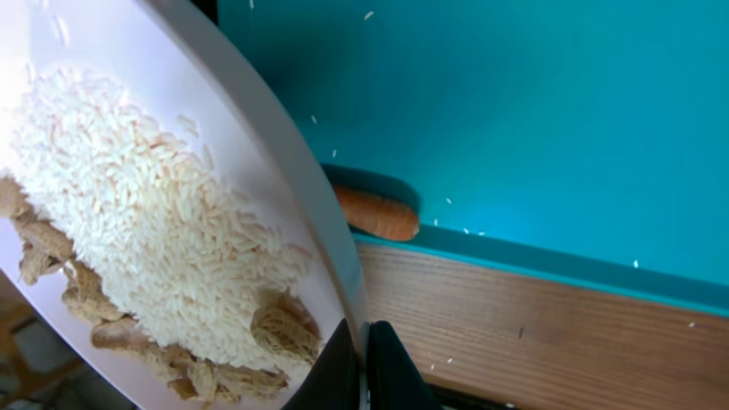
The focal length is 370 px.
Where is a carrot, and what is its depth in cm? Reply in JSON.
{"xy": [381, 215], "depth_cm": 24.8}
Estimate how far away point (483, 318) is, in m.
0.302
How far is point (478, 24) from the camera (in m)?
0.207
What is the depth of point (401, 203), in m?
0.255
